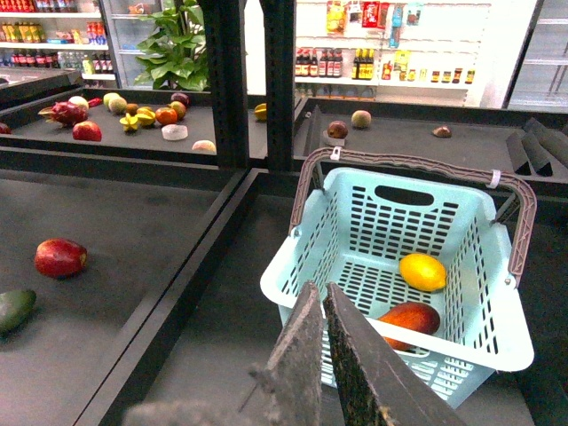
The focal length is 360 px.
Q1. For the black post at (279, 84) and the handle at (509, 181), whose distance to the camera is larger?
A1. black post

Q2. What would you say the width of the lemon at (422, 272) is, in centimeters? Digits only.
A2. 7.9

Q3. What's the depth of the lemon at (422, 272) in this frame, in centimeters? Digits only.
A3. 64.3

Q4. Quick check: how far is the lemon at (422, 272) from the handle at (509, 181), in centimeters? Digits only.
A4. 26.8

